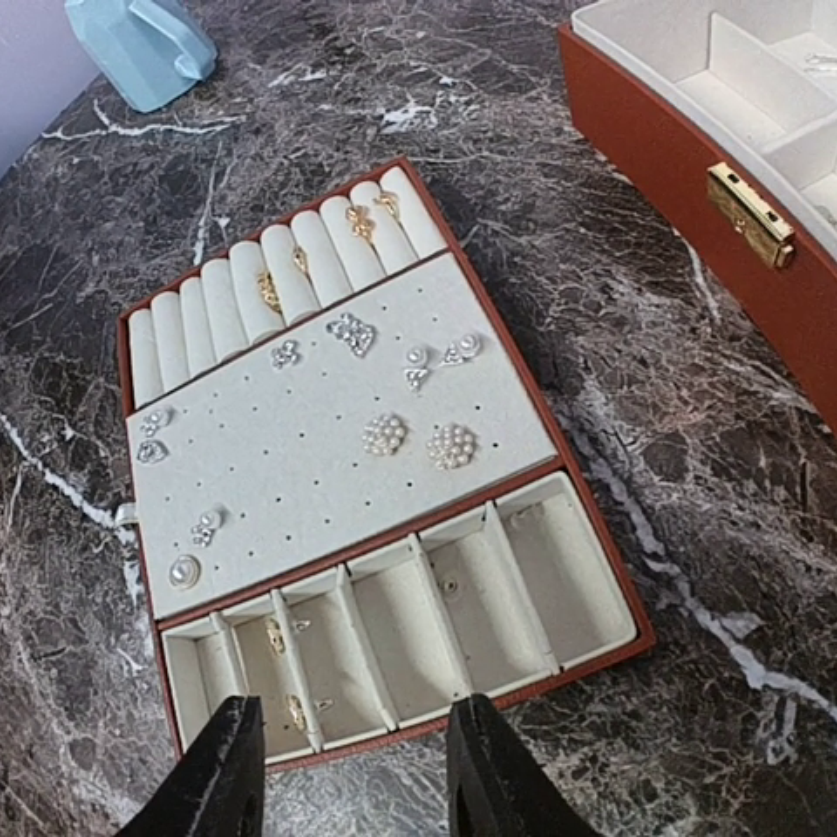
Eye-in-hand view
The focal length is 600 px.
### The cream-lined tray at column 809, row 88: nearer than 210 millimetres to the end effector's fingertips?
nope

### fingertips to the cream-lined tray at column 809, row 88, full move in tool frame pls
184 millimetres to the right / 137 millimetres up / 147 millimetres forward

